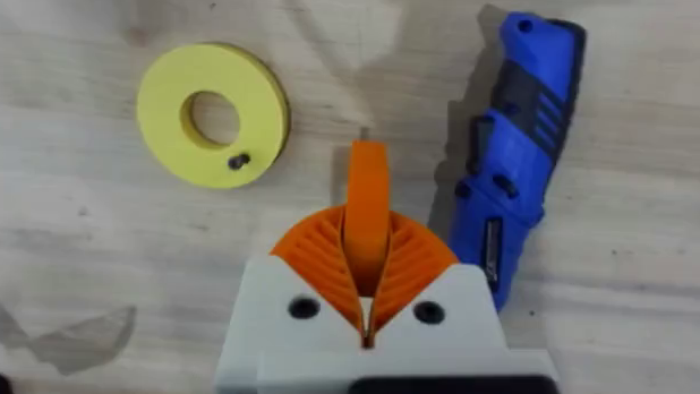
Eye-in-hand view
Tell me how far into the scene the point at x=248, y=185 sits, measured from the camera. A rough figure will do. Spell it out.
two hundred eighty-one millimetres
camera to the point at x=491, y=198 distance pls
A rough figure will do. Spell it out.
two hundred thirty-six millimetres
Give the depth of the point at x=197, y=130 relative to the camera. A rough figure will do. Spell it out.
two hundred sixty-four millimetres
what depth is the point at x=639, y=371 at
A rough figure will do. Spell it out.
three hundred thirty-three millimetres
Tell which is farther away: the point at x=13, y=30 or the point at x=79, y=172.
the point at x=79, y=172
What is the Euclidean distance between the point at x=248, y=185 and the point at x=639, y=371? A rough figure will do. Spell it out.
three hundred thirty-nine millimetres
Guess how far the point at x=109, y=344 is from the lens. A rough figure will do. Spell it out.
three hundred forty-six millimetres
How much distance lies between the point at x=79, y=172 and the point at x=13, y=30, point to point? A rough figure will do. Spell it out.
ninety-two millimetres
